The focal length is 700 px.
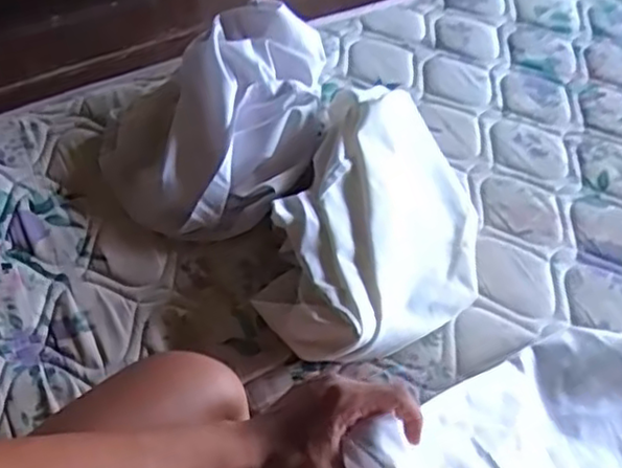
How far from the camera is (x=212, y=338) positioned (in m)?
0.73

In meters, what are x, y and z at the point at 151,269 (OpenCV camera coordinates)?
(-0.182, 0.040, 0.783)

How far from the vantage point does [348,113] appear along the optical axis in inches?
34.73

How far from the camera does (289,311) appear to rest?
2.387 ft

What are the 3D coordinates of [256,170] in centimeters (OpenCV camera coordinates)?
(-6.6, -7.5, 84.2)

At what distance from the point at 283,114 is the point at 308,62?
12.4 cm

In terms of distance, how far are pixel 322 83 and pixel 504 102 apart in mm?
255

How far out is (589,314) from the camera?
0.80 meters

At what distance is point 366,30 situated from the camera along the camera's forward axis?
3.708ft

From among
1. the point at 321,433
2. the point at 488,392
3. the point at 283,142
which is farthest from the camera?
the point at 283,142

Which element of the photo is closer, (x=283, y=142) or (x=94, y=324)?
(x=94, y=324)

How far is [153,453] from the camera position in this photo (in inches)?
17.93

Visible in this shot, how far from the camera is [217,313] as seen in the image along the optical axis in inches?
29.36

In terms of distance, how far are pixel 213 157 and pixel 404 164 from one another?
0.22 metres

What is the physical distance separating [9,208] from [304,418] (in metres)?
0.50

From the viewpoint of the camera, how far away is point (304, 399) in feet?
1.72

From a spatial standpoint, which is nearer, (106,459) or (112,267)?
(106,459)

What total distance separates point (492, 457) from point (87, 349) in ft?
1.33

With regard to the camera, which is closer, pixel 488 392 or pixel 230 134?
pixel 488 392

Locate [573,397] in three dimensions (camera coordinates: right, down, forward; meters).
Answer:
(0.254, 0.161, 0.710)

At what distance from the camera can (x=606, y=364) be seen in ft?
2.43

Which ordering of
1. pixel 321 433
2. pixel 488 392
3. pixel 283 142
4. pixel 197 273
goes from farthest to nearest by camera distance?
pixel 283 142
pixel 197 273
pixel 488 392
pixel 321 433

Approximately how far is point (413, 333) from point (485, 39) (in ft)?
1.99
